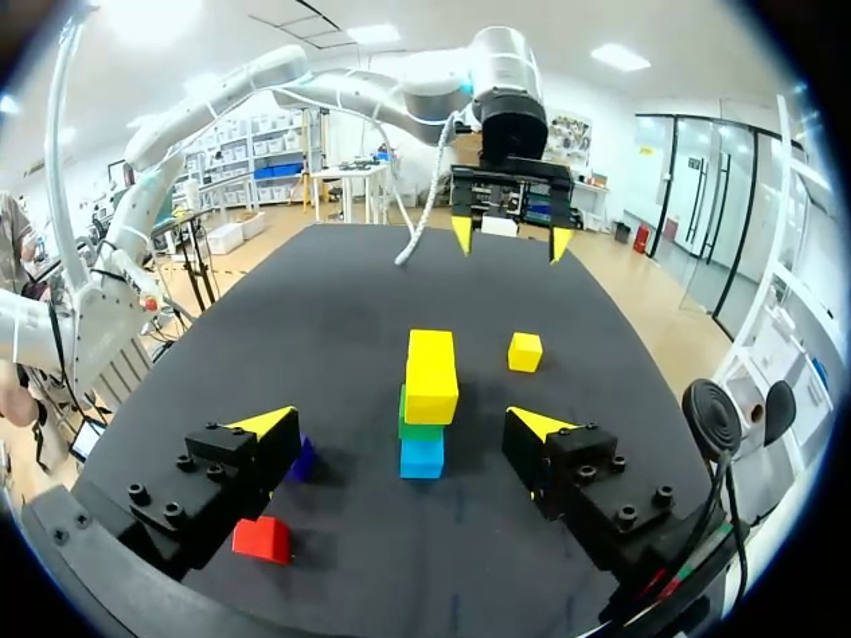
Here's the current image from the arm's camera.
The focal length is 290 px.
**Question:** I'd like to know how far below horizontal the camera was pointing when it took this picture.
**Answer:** About 36°

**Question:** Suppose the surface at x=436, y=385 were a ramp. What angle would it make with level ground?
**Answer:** About 0°

